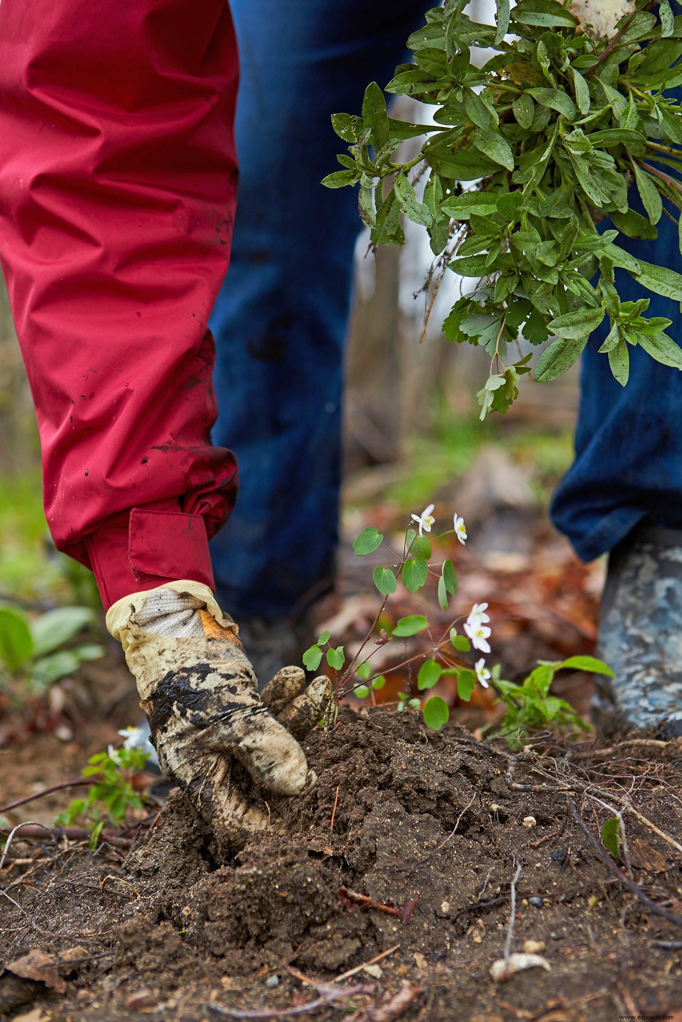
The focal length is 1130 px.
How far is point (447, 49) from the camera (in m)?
0.800
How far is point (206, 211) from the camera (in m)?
0.963
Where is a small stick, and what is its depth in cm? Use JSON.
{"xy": [512, 915], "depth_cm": 77.3}
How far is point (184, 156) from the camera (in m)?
0.951
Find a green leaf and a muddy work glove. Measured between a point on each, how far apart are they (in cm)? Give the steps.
Green leaf: pixel (460, 165), depth ≈ 86.4 cm
Muddy work glove: pixel (215, 706), depth ≈ 85.0 cm
Difference across the image ≈ 45.3 cm
Depth difference = 86.4 − 85.0 = 1.4 cm
Straight-line distance = √(difference across the image² + depth difference²) = √(45.3² + 1.4²) = 45.3 cm
